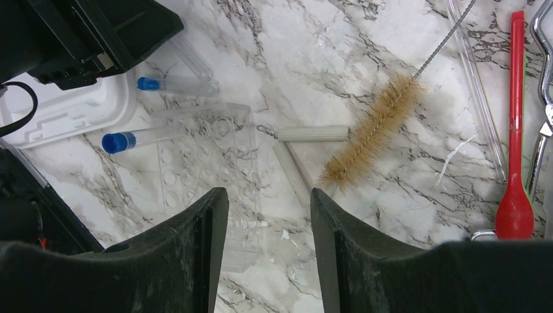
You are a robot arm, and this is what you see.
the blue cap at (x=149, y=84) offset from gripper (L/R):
Left: 12 cm.
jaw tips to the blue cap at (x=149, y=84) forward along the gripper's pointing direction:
14 cm.
